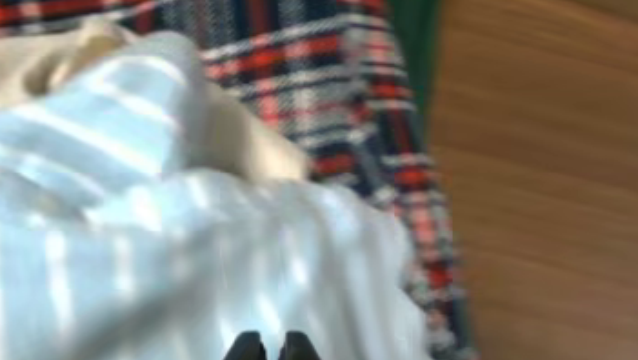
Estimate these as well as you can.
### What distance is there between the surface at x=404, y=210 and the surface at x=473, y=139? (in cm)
About 9.7 cm apart.

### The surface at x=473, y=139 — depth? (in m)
The surface at x=473, y=139 sits about 0.297 m away.

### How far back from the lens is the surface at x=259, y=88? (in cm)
It's 19.1 cm away.

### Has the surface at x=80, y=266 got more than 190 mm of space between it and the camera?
No.

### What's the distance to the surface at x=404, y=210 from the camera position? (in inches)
8.6 in from the camera.

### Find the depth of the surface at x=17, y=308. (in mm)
118 mm, roughly.

